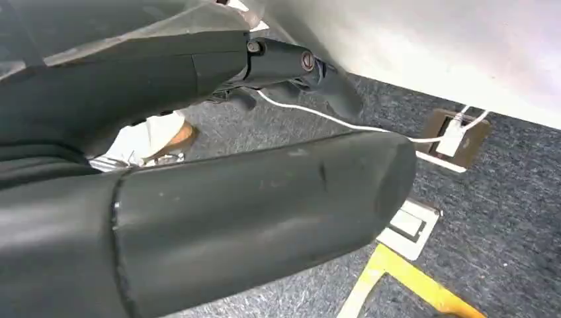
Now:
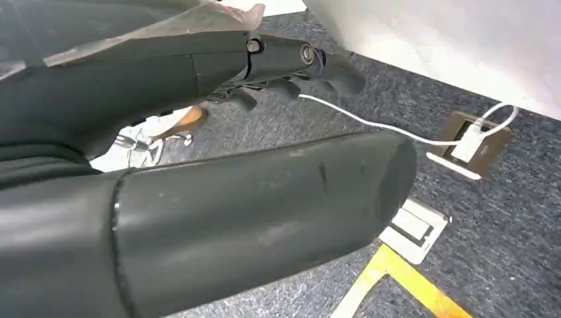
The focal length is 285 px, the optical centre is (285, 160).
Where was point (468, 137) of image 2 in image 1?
[450, 132]
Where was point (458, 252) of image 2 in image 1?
[452, 244]
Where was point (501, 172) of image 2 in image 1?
[484, 163]
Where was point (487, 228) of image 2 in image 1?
[476, 218]
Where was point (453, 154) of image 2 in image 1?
[438, 149]
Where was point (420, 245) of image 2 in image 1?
[415, 241]
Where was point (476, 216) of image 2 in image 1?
[465, 208]
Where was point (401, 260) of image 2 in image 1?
[399, 257]
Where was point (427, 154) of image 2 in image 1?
[415, 151]
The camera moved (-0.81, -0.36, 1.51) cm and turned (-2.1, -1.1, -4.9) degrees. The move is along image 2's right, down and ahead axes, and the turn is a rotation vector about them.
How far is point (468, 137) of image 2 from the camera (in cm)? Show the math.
Match in image 1: (450, 132)
Lens distortion: small
With the camera's turn undone = (450, 132) rotated by (2.1, 1.1, 4.9) degrees = (460, 136)
Shift in x = 460 - 468 = -8 px, too small to triangulate
Depth ≈ 58.4 cm
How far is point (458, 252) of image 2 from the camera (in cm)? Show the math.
Match in image 1: (452, 244)
Lens distortion: small
With the camera's turn undone = (452, 244) rotated by (2.1, 1.1, 4.9) degrees = (450, 248)
Shift in x = 450 - 458 = -8 px, too small to triangulate
Depth ≈ 54.7 cm
